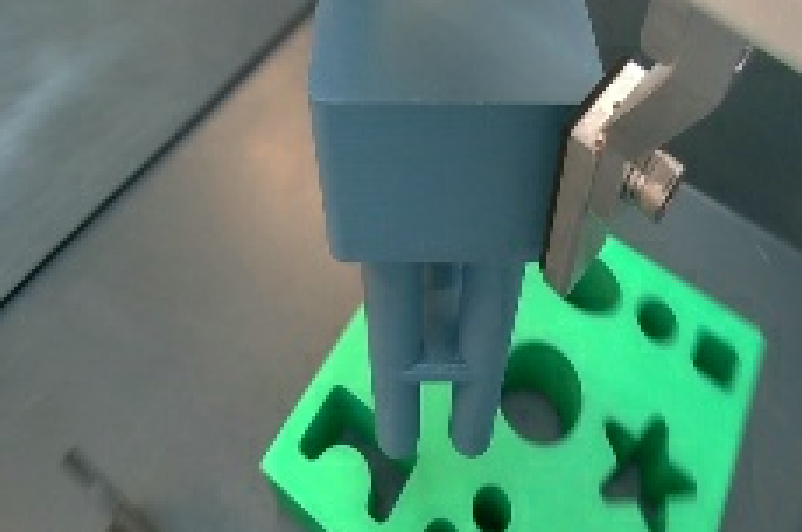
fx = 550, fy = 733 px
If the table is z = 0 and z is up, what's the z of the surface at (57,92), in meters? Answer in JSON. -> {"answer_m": 0.055}
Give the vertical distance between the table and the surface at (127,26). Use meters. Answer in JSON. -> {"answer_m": 0.057}
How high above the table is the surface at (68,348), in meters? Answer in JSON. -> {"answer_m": 0.000}
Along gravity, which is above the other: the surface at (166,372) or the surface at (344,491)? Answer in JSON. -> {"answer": "surface at (344,491)"}
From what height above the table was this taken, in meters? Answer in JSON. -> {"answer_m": 0.349}
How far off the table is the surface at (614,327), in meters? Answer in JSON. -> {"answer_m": 0.049}
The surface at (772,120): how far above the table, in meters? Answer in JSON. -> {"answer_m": 0.067}
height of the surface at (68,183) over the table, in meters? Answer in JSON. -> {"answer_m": 0.021}
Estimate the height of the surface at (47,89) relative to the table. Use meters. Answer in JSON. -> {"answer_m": 0.059}
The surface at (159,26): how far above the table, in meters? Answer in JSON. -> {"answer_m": 0.046}
